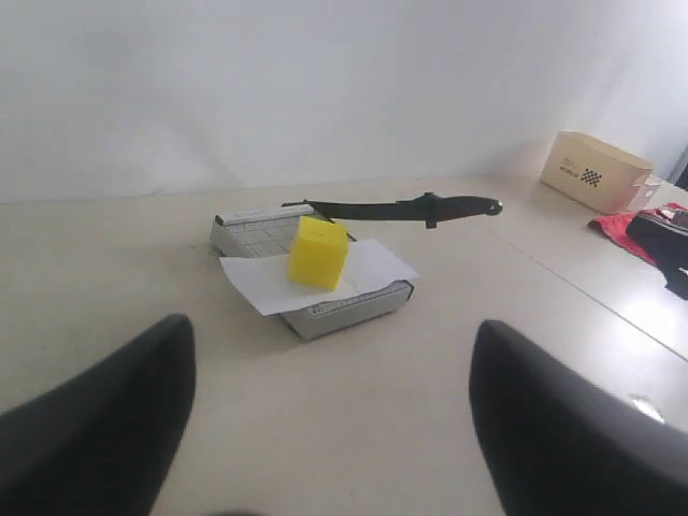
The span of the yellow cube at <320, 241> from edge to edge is 6.5 cm.
